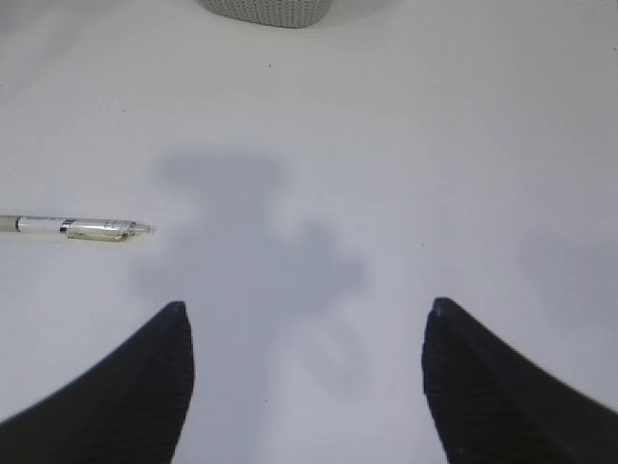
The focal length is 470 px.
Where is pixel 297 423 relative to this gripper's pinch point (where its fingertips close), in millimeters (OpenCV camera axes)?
(-8, 119, 206)

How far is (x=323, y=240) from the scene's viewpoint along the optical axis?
36.7 cm

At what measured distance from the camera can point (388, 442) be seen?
1.067 ft

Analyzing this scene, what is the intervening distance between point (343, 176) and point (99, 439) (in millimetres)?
326

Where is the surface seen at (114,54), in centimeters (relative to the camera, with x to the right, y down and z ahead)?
(-17.0, -13.8, 41.4)

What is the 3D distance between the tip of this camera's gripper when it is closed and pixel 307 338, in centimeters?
23.3

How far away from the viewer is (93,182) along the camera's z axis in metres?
0.377

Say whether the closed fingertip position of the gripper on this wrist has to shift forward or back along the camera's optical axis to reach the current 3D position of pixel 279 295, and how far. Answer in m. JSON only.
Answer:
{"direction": "forward", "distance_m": 0.232}

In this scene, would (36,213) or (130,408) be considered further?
(36,213)

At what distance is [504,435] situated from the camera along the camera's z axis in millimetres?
77

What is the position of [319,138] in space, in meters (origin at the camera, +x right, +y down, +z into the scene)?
(0.007, -0.062, 0.394)

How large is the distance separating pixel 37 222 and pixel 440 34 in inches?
14.56

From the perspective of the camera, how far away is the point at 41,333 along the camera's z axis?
341 millimetres

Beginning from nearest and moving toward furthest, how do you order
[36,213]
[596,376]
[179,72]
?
[596,376], [36,213], [179,72]

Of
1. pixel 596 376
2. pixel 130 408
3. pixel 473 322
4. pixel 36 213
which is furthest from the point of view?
pixel 36 213

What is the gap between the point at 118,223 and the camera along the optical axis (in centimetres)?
36.0

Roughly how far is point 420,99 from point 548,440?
0.373 metres

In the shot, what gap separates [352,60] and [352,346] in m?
0.243

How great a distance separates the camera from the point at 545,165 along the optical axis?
15.41 inches

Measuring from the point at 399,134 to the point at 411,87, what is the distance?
0.048 m

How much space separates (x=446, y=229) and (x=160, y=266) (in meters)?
0.222

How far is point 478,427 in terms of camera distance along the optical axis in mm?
88

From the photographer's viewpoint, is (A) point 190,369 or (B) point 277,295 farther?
(B) point 277,295

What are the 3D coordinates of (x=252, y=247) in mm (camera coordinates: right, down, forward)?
(-45, 26, 364)

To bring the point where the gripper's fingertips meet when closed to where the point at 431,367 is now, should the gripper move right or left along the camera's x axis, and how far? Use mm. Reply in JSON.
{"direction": "right", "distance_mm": 30}

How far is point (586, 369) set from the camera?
343mm
